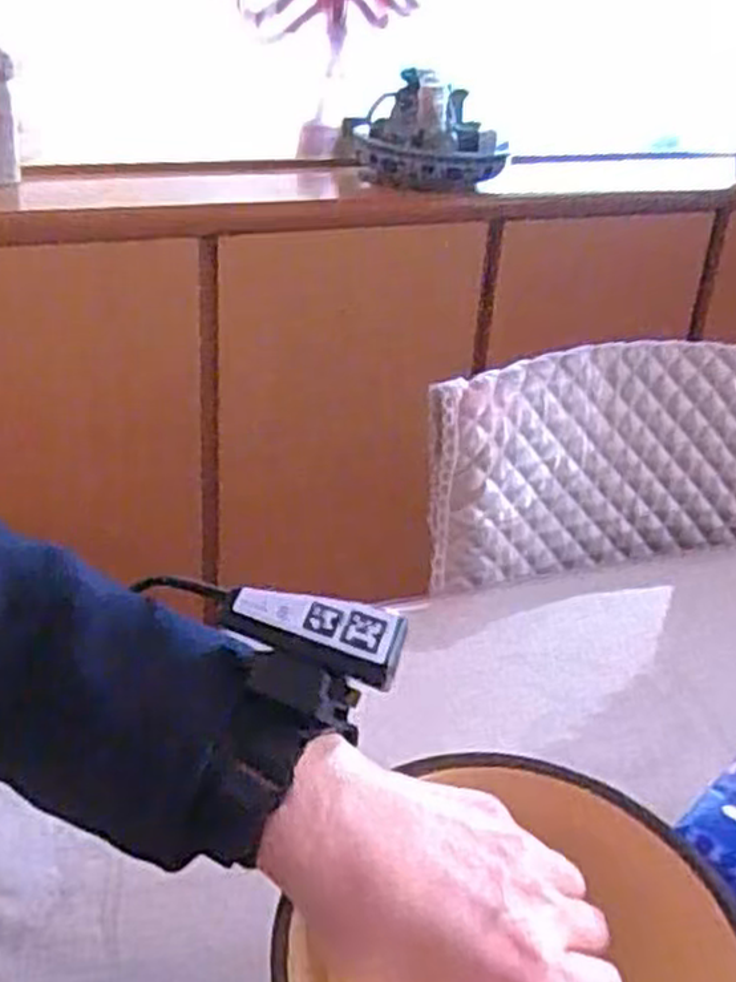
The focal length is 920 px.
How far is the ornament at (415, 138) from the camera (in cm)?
148.0
